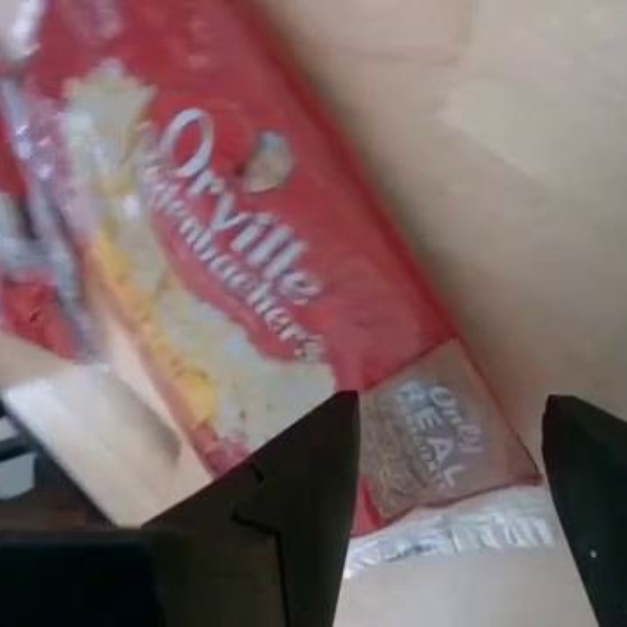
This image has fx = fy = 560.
[request] Camera view: the packet at (249,270) left or right of the gripper?
[reply] left
[request] How far ahead of the fingertips is the packet at (249,270), measured along the gripper's pointing direction (cm)? Number only.
[reply] 2.4
